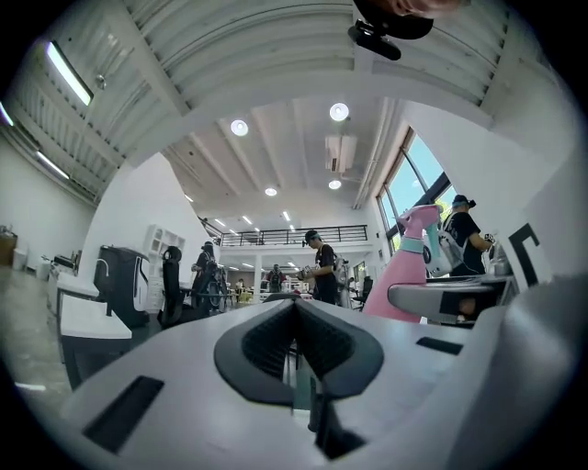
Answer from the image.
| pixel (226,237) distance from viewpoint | 305.2 inches |
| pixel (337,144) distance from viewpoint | 163.6 inches |
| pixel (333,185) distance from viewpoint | 229.1 inches |
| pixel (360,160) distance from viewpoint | 204.7 inches |
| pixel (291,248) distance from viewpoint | 257.5 inches |
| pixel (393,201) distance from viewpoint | 171.6 inches |
